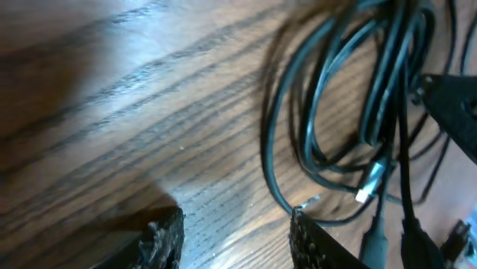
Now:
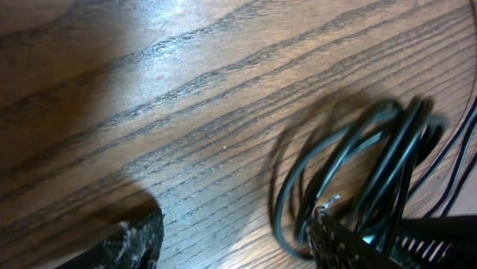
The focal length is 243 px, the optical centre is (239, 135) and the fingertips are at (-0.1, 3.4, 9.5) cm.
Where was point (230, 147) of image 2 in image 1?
[189, 147]
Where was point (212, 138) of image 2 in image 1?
[164, 139]
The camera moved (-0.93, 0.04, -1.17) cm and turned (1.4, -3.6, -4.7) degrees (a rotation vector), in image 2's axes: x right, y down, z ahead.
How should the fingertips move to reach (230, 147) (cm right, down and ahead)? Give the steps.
In image 1: (189, 147)
Lens distortion: small
With the camera's turn undone = (189, 147) rotated by (-1.4, 3.6, 4.7) degrees = (204, 149)
Disparity in x = 204 - 230 = -26 px
Pixels from centre = 204 - 239 = -35 px
Depth = (focal length · move right - pixels from centre · move ahead) / disparity = (243 · (-0.93) - (-35) · (-1.17)) / (-26) = (-225.99 - 40.95) / (-26) = -266.94 / (-26) = 10.3 cm
Right of the camera = (x - centre x) · depth / focal length = (230 - 239) · 10.3 / 243 = -0.4 cm
Down from the camera = (y - centre y) · depth / focal length = (147 - 135) · 10.3 / 243 = 0.5 cm
Offset = (right, down, depth) - fingertips = (-0.4, 0.5, 10.3) - (-0.1, 3.4, 9.5) = (-0.3, -2.9, 0.8) cm
Between the fingers? no
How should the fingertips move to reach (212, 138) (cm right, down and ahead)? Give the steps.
In image 1: (164, 139)
Lens distortion: small
With the camera's turn undone = (164, 139) rotated by (-1.4, 3.6, 4.7) degrees = (180, 139)
Disparity in x = 180 - 212 = -32 px
Pixels from centre = 180 - 239 = -59 px
Depth = (focal length · move right - pixels from centre · move ahead) / disparity = (243 · (-0.93) - (-59) · (-1.17)) / (-32) = (-225.99 - 69.03) / (-32) = -295.02 / (-32) = 9.2 cm
Right of the camera = (x - centre x) · depth / focal length = (212 - 239) · 9.2 / 243 = -1.0 cm
Down from the camera = (y - centre y) · depth / focal length = (138 - 135) · 9.2 / 243 = 0.1 cm
Offset = (right, down, depth) - fingertips = (-1.0, 0.1, 9.2) - (-0.1, 3.4, 9.5) = (-0.9, -3.3, -0.3) cm
Between the fingers? no
